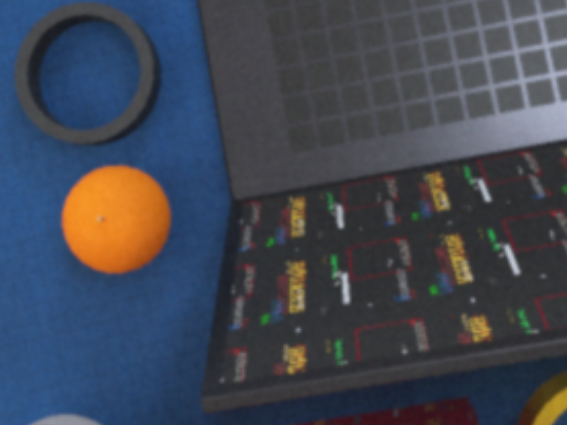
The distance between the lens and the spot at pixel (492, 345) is 46.8 cm.
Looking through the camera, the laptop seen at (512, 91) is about 65.3 cm away.
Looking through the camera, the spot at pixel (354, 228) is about 59.8 cm away.
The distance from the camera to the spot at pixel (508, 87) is 65.4 cm.
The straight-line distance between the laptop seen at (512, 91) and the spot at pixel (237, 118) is 17.5 cm.
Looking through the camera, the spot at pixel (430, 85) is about 66.0 cm away.
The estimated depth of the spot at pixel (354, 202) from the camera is 63.0 cm.
